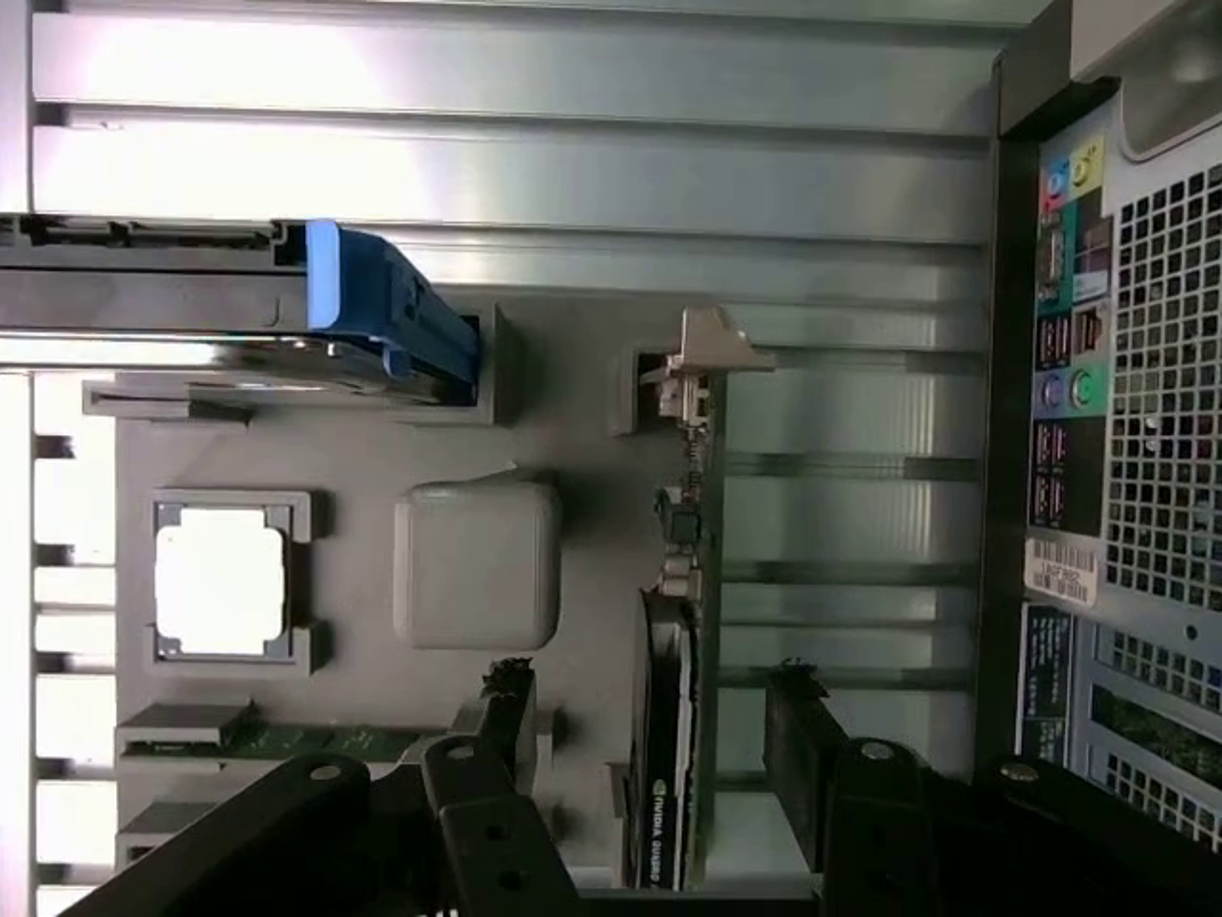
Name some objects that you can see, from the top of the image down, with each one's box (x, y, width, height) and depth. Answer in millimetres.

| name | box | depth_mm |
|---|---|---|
| gray fixture board | [116, 296, 568, 571] | 268 |
| gray plastic block | [86, 300, 439, 128] | 231 |
| gray plastic block | [607, 336, 73, 101] | 234 |
| gray plastic block | [153, 489, 170, 55] | 258 |
| gray plastic block | [141, 623, 189, 57] | 258 |
| gray plastic block | [116, 703, 138, 50] | 249 |
| gray plastic block | [605, 762, 27, 126] | 268 |
| gray plastic block | [116, 800, 98, 69] | 253 |

